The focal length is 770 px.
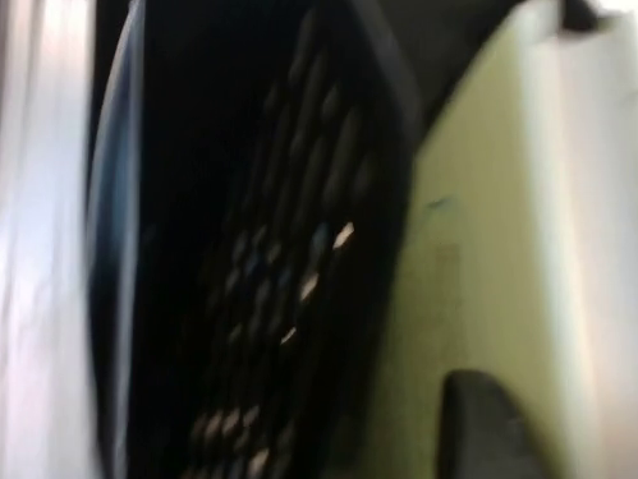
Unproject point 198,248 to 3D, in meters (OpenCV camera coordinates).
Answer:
(-0.050, 0.004, 0.321)

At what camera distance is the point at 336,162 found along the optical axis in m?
0.20

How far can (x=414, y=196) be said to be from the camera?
0.17 meters

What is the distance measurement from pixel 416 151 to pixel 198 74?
0.11 m

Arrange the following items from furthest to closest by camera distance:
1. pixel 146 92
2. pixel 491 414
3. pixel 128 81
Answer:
1. pixel 146 92
2. pixel 128 81
3. pixel 491 414

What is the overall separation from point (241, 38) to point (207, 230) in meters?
0.09

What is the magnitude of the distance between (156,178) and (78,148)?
13.6cm

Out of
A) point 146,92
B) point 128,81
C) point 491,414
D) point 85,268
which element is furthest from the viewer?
point 146,92

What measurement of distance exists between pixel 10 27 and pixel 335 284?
0.328 ft

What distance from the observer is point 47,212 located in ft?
0.45

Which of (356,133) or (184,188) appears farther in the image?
(184,188)

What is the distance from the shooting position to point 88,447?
11.3 cm

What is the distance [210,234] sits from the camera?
0.31 m

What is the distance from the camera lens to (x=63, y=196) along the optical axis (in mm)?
143

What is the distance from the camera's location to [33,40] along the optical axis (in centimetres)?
16.7

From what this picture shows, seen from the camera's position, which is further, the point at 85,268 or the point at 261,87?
the point at 261,87

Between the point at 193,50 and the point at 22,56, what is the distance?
8.7cm

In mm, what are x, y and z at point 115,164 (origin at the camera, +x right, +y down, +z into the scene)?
(-44, -16, 164)

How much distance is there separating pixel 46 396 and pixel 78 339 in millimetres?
11

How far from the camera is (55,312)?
125 mm

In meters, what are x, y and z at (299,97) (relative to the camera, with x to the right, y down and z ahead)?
(-0.006, -0.042, 0.228)

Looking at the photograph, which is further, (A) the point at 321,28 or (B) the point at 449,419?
(A) the point at 321,28

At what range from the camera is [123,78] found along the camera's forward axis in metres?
0.18
